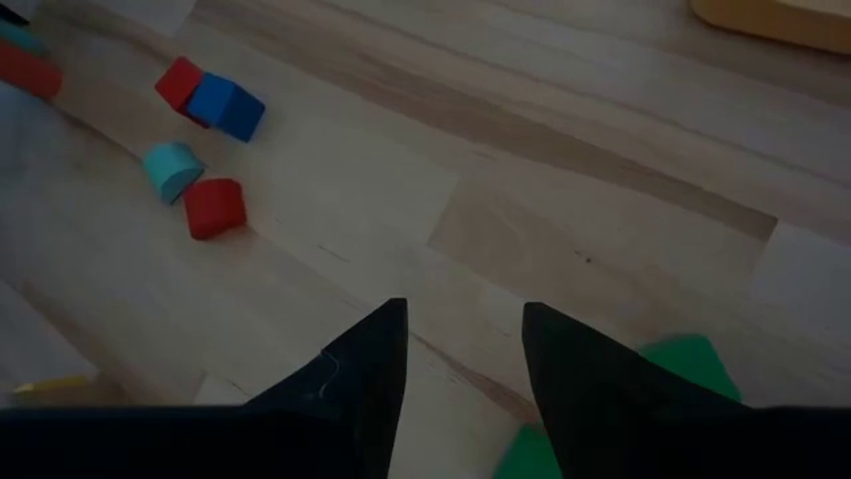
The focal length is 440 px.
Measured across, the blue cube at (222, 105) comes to 29 millimetres.
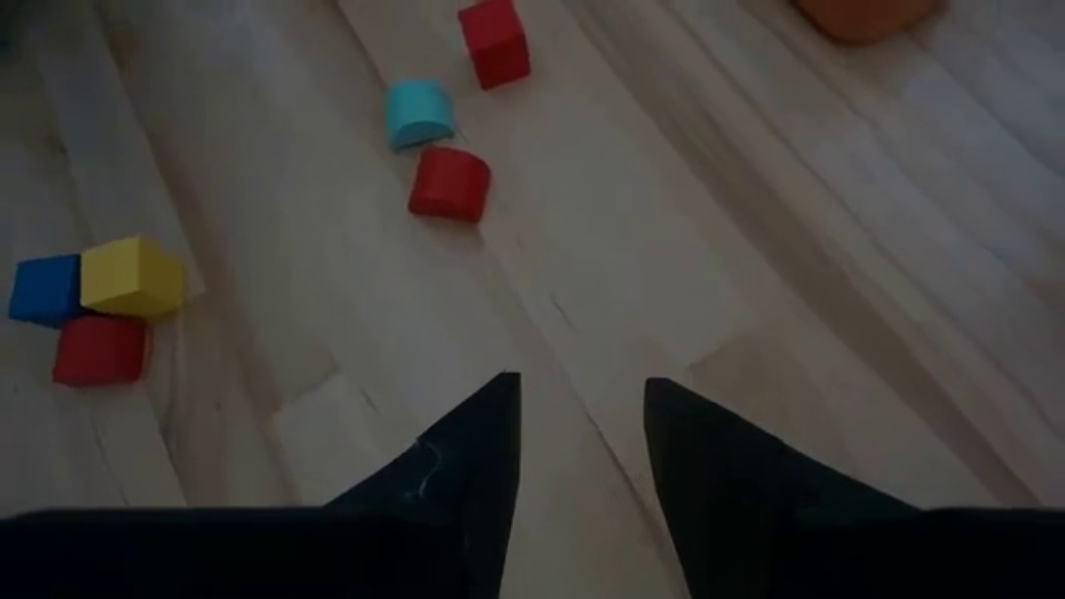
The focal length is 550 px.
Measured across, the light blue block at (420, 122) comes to 36 millimetres.
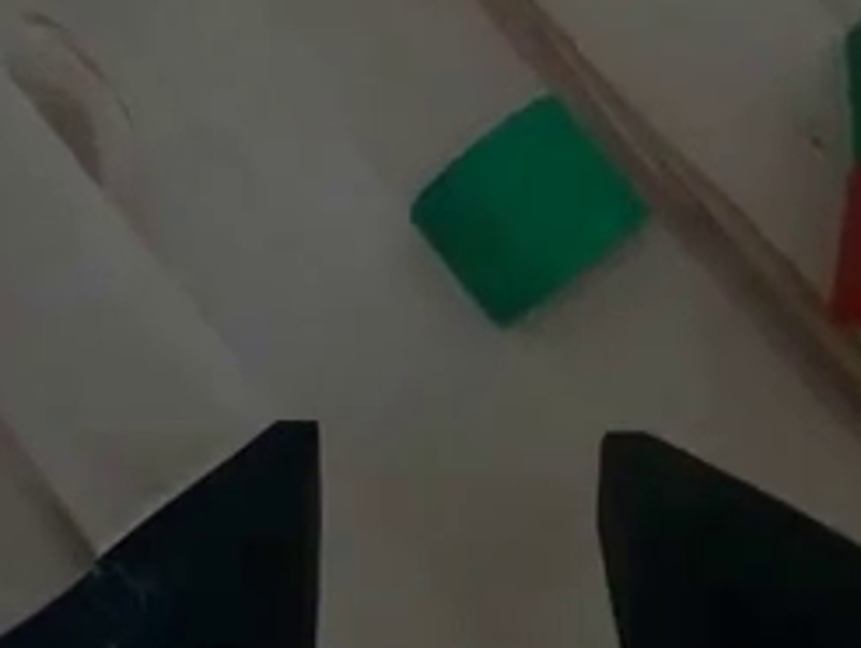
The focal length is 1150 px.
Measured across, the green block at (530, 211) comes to 36 millimetres.
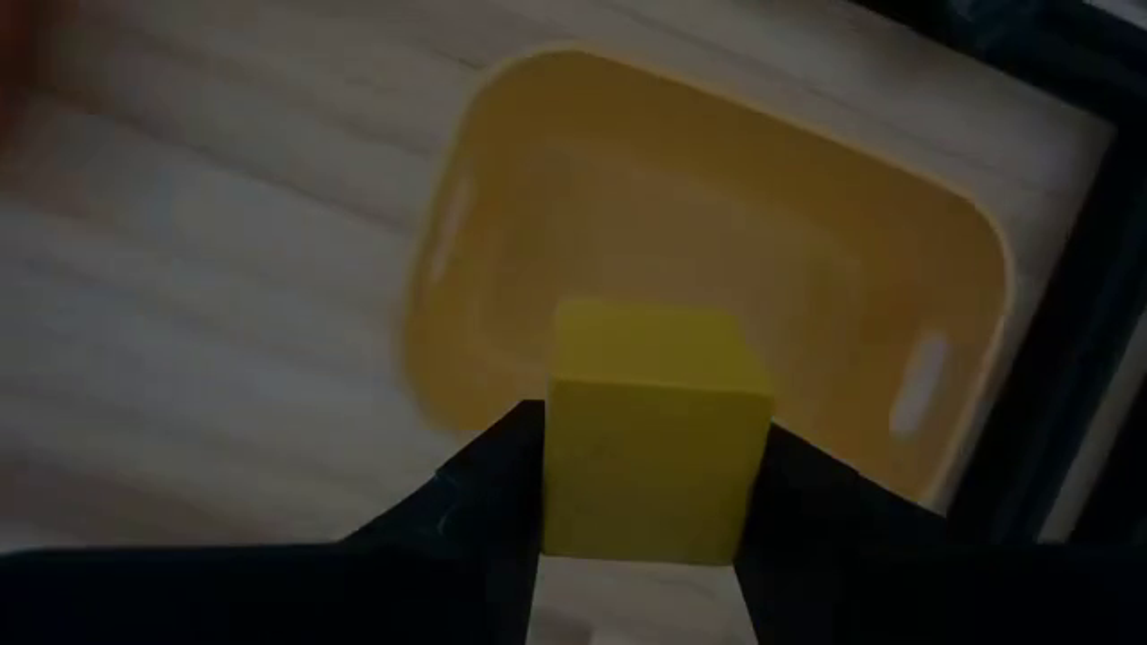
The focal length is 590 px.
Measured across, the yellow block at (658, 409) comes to 30 millimetres.
